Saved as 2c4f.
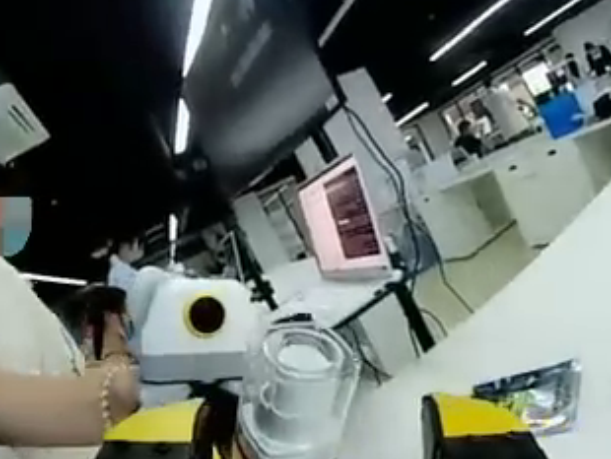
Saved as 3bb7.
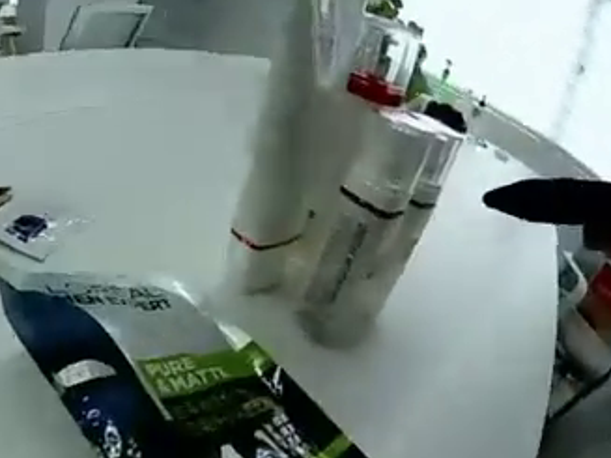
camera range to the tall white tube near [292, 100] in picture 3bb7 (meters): 0.17
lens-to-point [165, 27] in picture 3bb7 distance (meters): 3.09
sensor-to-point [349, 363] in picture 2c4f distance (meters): 0.11
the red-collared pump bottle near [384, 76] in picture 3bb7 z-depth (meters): 0.21
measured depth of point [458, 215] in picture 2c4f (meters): 3.75
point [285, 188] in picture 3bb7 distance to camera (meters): 0.20
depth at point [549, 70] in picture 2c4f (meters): 4.57
